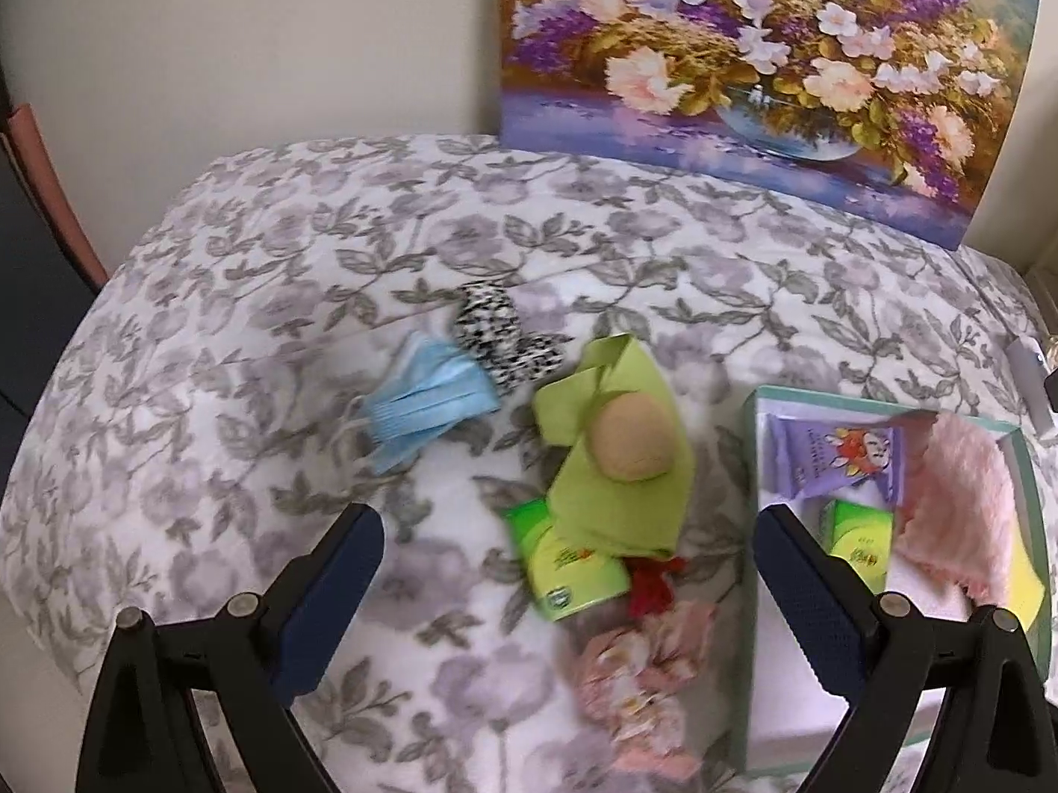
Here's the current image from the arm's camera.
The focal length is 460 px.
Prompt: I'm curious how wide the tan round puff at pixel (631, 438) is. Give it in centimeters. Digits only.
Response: 5.1

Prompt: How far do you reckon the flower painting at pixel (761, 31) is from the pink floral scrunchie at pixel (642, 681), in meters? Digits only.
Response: 0.527

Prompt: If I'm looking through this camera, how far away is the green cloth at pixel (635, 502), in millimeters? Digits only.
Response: 242

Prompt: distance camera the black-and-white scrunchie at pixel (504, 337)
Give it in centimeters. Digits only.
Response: 26.2

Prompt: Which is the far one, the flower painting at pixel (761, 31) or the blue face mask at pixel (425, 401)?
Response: flower painting

